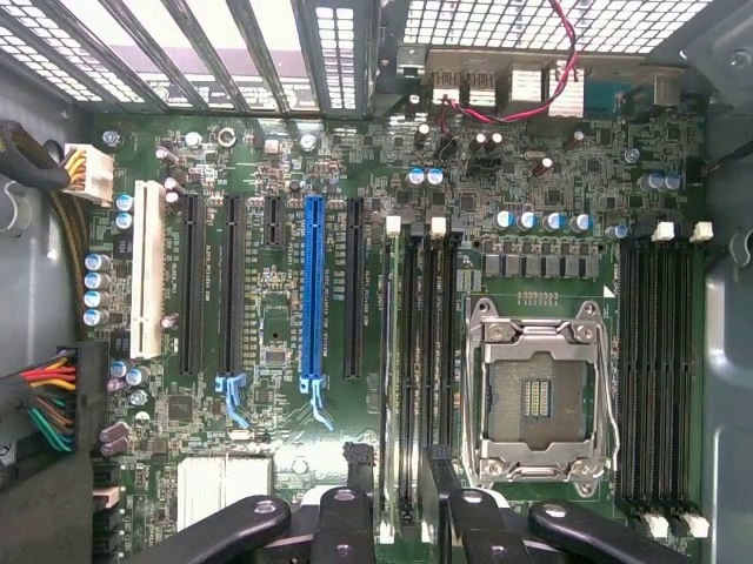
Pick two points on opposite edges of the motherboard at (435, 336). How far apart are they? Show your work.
Physical size ~ 30.8 cm
Edge pixels: (105, 340), (699, 333)
Apparent size = sqrt((699 - 105)**2 + (340 - 333)**2) = 594 px
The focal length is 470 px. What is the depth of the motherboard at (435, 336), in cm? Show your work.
Depth = focal length * physical size / apparent size = 470 * 30.8 / 594 = 24.4 cm
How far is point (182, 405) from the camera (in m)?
0.234
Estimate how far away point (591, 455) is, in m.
0.236
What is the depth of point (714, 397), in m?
0.239
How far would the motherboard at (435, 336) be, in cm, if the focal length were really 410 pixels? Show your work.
Depth = focal length * physical size / apparent size = 410 * 30.8 / 594 = 21.3 cm
